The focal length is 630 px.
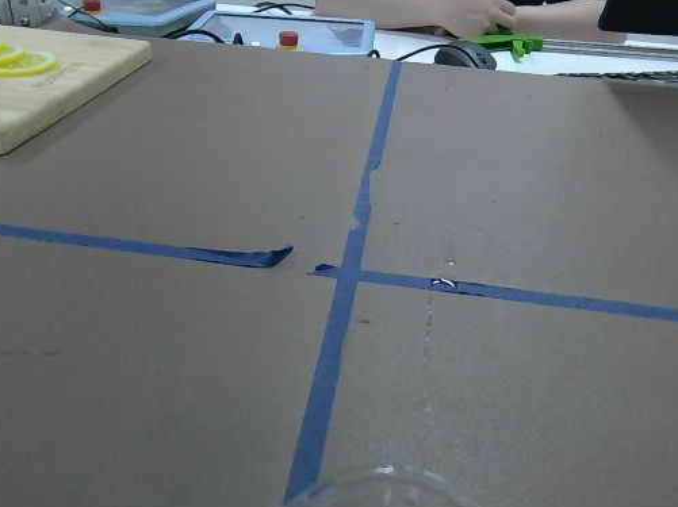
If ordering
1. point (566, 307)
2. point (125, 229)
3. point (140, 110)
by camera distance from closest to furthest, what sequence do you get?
point (566, 307) < point (125, 229) < point (140, 110)

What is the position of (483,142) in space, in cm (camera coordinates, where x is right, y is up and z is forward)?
(11.1, 8.5, 48.4)

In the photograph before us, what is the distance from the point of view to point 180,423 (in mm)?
228

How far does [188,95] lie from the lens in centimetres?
52.8

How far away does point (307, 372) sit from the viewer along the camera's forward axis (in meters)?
0.256

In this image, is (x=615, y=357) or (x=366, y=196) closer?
(x=615, y=357)

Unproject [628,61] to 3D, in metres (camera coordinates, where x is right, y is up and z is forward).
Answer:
(0.500, 0.332, 1.102)

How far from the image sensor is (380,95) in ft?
1.842

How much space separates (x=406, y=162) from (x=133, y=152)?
188 millimetres

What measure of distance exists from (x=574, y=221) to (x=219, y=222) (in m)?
0.213

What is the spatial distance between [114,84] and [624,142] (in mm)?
422

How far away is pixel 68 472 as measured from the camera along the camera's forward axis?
206mm

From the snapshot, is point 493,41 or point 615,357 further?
point 493,41

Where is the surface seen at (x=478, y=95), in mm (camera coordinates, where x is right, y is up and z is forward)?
(127, 144, 579)

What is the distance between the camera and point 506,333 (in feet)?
0.942

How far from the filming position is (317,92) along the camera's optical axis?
55.7 cm

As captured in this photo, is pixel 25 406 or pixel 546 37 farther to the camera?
pixel 546 37

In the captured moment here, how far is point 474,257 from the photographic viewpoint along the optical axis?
34.2 centimetres

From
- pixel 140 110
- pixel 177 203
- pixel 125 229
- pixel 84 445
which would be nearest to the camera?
pixel 84 445

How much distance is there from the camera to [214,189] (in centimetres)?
38.7

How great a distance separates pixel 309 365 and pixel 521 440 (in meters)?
0.088

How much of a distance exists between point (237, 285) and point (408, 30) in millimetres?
1014

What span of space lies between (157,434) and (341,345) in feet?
0.284
